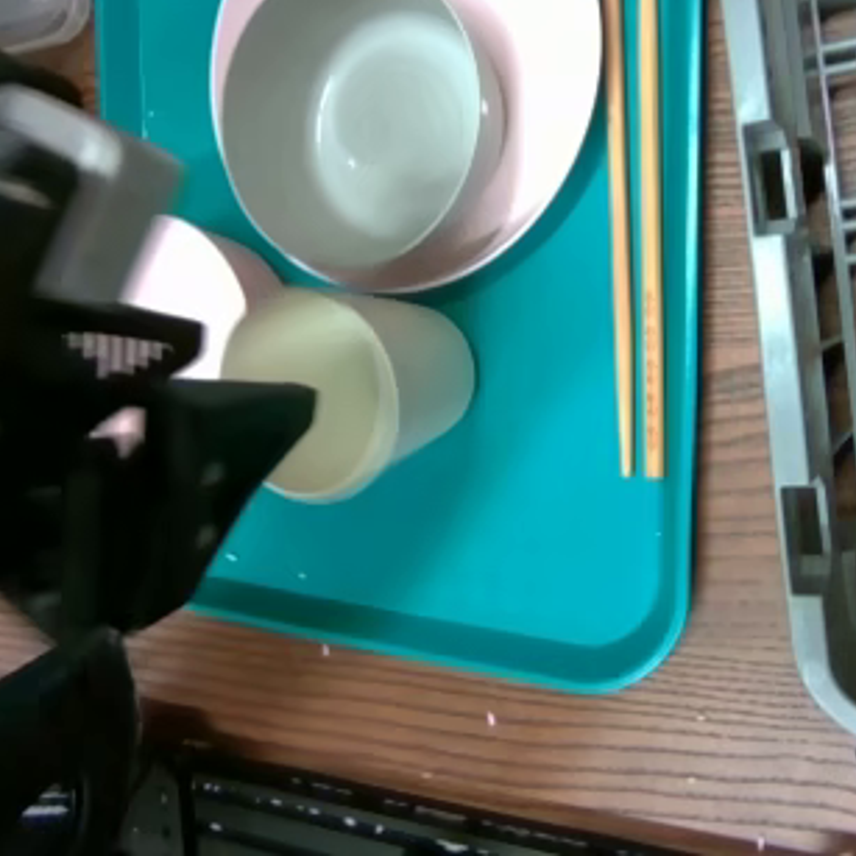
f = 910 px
> To get the teal tray at pixel <497, 564> over to the deeper bowl at pixel <361, 115>, would it have to go right or left in the image?
Left.
> With respect to the image's vertical axis, is the deeper bowl at pixel <361, 115> displaced down or up from the cup?
Up.
> To head to the teal tray at pixel <497, 564>, should the deeper bowl at pixel <361, 115> move down or up in the image?
Down.
> Looking at the gripper camera image, is the deeper bowl at pixel <361, 115> wider than 20 centimetres?
No.
